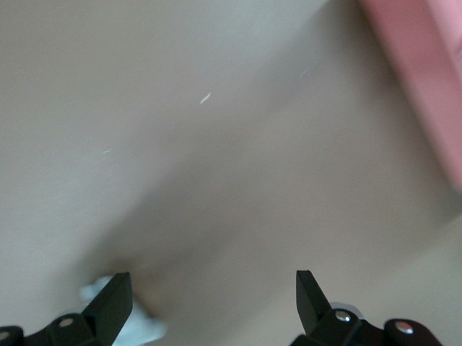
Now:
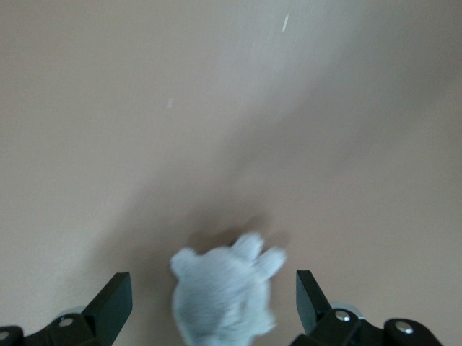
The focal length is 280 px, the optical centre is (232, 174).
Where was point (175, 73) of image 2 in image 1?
[108, 131]
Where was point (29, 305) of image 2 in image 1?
out of view
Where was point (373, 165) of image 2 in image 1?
[262, 216]
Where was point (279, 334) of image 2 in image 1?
[180, 321]
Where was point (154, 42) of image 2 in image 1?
[91, 103]
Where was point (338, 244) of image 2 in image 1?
[230, 267]
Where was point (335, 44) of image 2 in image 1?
[242, 123]
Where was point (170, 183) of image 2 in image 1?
[102, 212]
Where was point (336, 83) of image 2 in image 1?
[240, 154]
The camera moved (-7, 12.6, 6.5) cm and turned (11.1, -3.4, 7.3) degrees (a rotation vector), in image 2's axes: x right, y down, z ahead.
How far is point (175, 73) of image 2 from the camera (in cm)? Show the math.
Match in image 1: (108, 131)
Lens distortion: small
Corrected for the turn = (108, 131) rotated by (-11.1, 3.4, -7.3) degrees = (127, 200)
Parallax in y = 200 − 73 = 127 px
Pixels from centre = 200 − 174 = 26 px
Depth = (focal length × move down − pixels from centre × move ahead) ÷ parallax = (280 × 12.6 − 26 × 6.5) ÷ 127 = (3528 − 169) ÷ 127 = 3359 ÷ 127 = 26.4 cm
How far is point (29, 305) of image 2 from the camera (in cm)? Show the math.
Match in image 1: out of view, so can't triangulate
Depth by eye ≈ 28.4 cm
